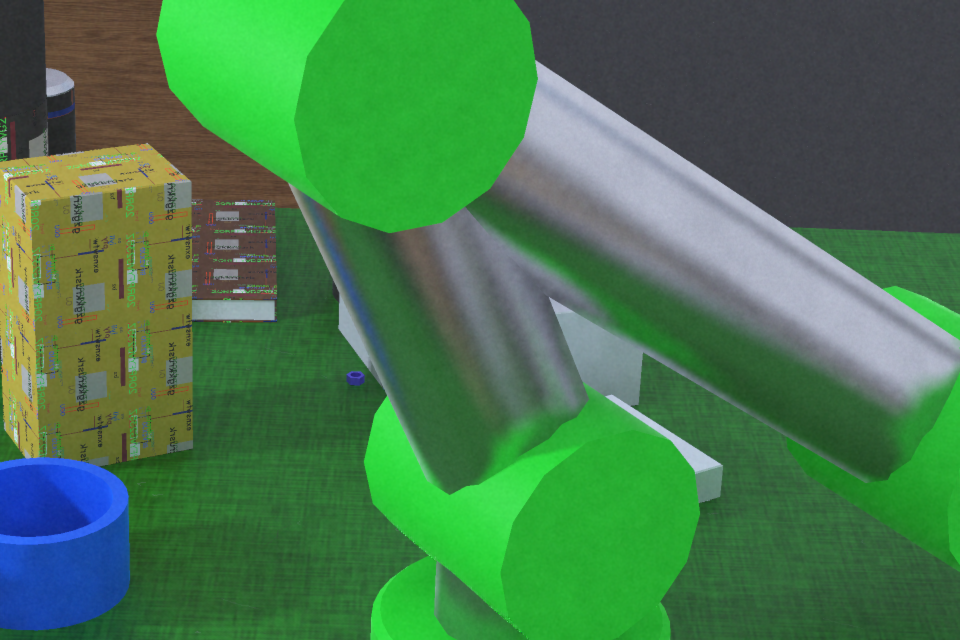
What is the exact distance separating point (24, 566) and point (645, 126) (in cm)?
287.8

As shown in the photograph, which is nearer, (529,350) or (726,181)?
(529,350)

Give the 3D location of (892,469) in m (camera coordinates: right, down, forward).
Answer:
(0.195, 0.071, 1.076)

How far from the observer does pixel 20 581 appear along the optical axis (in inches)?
43.53

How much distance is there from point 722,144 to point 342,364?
2.488 meters

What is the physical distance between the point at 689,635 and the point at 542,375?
21.9 cm

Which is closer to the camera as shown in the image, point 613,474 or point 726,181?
point 613,474

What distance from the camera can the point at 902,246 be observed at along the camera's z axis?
1.642 meters

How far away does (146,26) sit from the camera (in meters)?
2.660

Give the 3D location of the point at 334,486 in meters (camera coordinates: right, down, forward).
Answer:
(-0.081, 0.093, 1.268)

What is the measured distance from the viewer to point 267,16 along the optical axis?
2.843 ft

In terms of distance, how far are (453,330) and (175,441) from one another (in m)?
0.383

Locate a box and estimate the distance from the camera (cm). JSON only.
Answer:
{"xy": [96, 305], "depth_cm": 123.6}

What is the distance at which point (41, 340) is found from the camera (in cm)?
122.8

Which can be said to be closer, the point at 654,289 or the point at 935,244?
the point at 654,289

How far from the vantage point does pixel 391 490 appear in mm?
1061

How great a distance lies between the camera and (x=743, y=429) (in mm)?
1357

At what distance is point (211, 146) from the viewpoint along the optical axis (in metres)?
2.720
